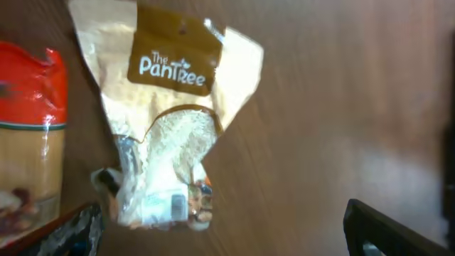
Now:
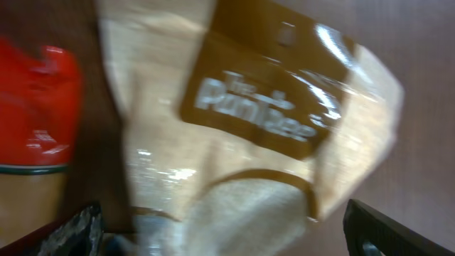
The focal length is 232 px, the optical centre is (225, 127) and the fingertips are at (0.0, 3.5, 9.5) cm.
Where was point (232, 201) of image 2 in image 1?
[169, 125]
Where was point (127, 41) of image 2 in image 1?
[93, 41]
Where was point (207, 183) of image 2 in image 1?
[153, 118]
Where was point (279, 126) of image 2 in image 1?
[186, 78]
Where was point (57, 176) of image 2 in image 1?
[61, 132]
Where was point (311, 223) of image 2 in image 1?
[218, 133]
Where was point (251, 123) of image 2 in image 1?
[170, 79]
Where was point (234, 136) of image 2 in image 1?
[163, 88]
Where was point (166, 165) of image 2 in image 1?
[128, 110]
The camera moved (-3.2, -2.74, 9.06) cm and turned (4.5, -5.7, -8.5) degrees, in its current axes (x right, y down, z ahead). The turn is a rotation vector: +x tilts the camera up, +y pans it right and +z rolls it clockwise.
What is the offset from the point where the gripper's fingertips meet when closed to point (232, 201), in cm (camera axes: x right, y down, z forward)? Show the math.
In image 1: (169, 125)
Lens distortion: small
With the camera's turn undone = (169, 125) rotated by (-4.5, 5.7, 8.5) degrees = (192, 137)
Disparity in y = 137 − 201 = -64 px
Pixels from centre = 137 − 127 = 10 px
Depth = (focal length × move down − pixels from centre × move ahead) / disparity = (232 × (-2.74) − 10 × 9.06) / (-64) = (-635.68 − 90.6) / (-64) = -726.28 / (-64) = 11.3 cm
Right of the camera = (x − centre x) × depth / focal length = (232 − 225) × 11.3 / 232 = 0.3 cm
Down from the camera = (y − centre y) × depth / focal length = (201 − 127) × 11.3 / 232 = 3.6 cm
From the fingertips = (right, down, depth) − fingertips = (0.3, 3.6, 11.3) − (0.0, 3.5, 9.5) = (0.3, 0.1, 1.8) cm
Between the fingers? no
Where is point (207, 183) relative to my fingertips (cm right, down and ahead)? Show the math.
In image 1: (153, 118)
Lens distortion: small
With the camera's turn undone = (153, 118) rotated by (-4.5, 5.7, 8.5) degrees = (178, 128)
Disparity in y = 128 − 183 = -55 px
Pixels from centre = 128 − 127 = 1 px
Depth = (focal length × move down − pixels from centre × move ahead) / disparity = (232 × (-2.74) − 1 × 9.06) / (-55) = (-635.68 − 9.06) / (-55) = -644.74 / (-55) = 11.7 cm
Right of the camera = (x − centre x) × depth / focal length = (207 − 225) × 11.7 / 232 = -0.9 cm
Down from the camera = (y − centre y) × depth / focal length = (183 − 127) × 11.7 / 232 = 2.8 cm
From the fingertips = (right, down, depth) − fingertips = (-0.9, 2.8, 11.7) − (0.0, 3.5, 9.5) = (-0.9, -0.7, 2.2) cm
Between the fingers? no
